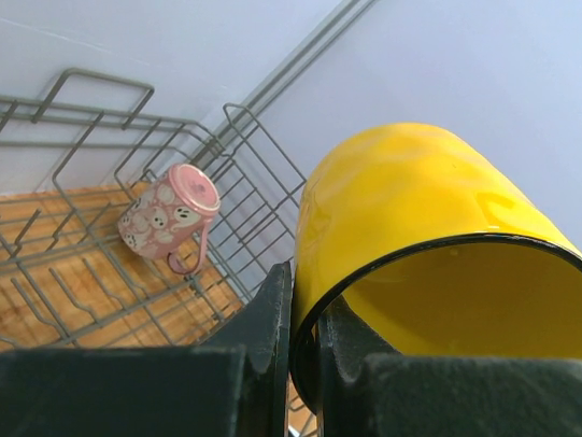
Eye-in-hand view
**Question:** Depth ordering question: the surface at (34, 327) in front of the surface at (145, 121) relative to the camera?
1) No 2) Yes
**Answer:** 2

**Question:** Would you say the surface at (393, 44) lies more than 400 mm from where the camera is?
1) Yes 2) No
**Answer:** 1

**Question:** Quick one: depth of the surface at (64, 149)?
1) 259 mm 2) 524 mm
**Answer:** 2

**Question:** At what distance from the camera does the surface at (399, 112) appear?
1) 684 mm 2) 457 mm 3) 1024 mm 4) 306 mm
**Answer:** 1

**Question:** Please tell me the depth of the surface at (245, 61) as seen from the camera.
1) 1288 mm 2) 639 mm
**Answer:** 2

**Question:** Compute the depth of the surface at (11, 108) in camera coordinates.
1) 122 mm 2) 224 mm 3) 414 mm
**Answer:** 3

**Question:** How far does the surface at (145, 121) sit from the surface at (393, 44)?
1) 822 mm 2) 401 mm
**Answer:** 2

